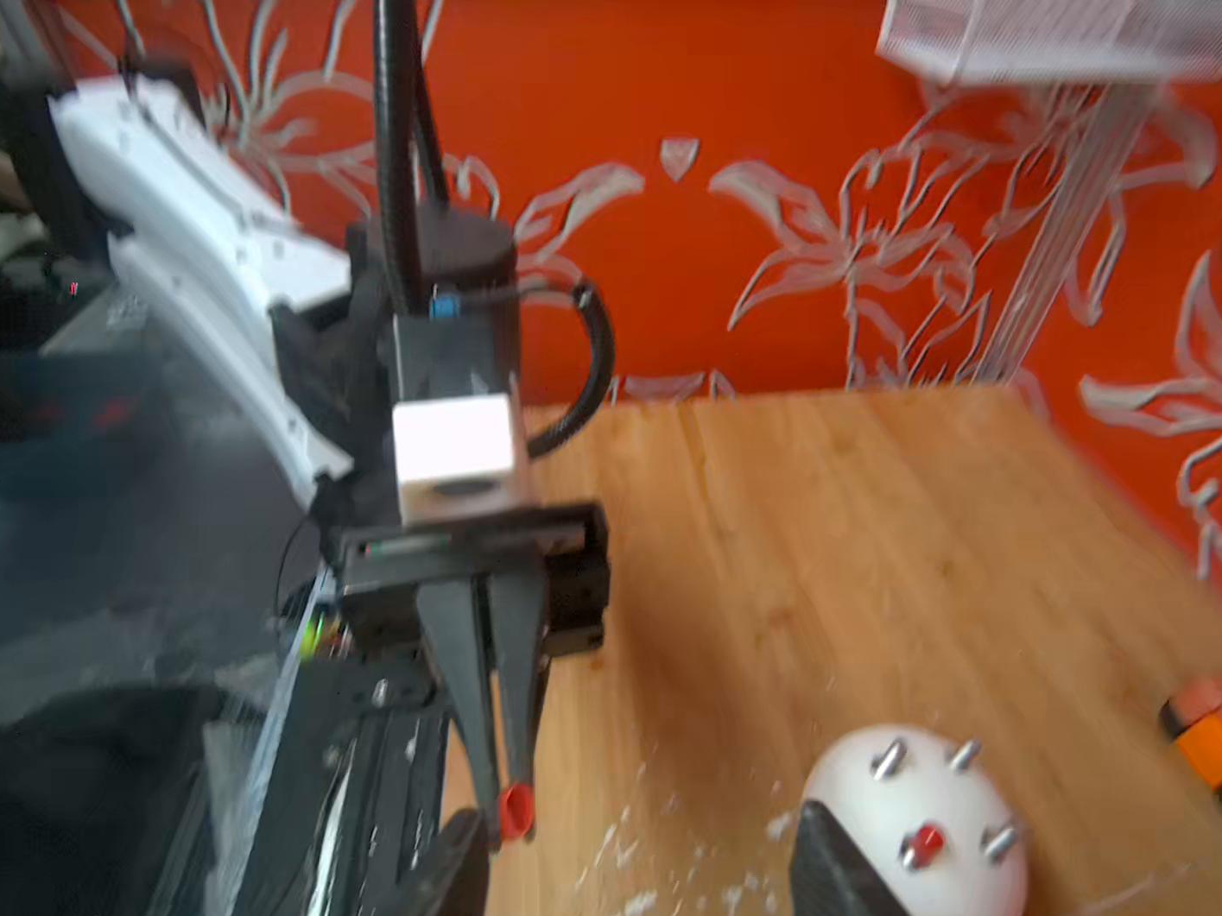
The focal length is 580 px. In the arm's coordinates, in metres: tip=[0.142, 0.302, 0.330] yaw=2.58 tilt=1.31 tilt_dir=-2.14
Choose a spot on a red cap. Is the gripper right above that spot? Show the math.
Red cap: at (923, 844)
Where the gripper would land: below the picture
Offset right in the picture ≈ 0.144 m
Offset up in the picture ≈ 0.070 m
Picture right, in the arm's axes = (cos(yaw), sin(yaw)) = (cos(2.58), sin(2.58)) = (-0.846, 0.533)
Picture up, in the arm's axes = (-sin(yaw), cos(yaw)) = (-0.533, -0.846)
Move = offset right × picture right + offset up × picture up = 0.144 × (-0.846, 0.533) + 0.070 × (-0.533, -0.846) = (-0.159, 0.018) m
Target = tip + move = (0.142, 0.302) + (-0.159, 0.018) = (-0.017, 0.320) m
Length of the move = √((-0.159)² + 0.018²) = 0.160 m
Lined up (within 0.02 m)? 0.160 ≥ 0.02, so no
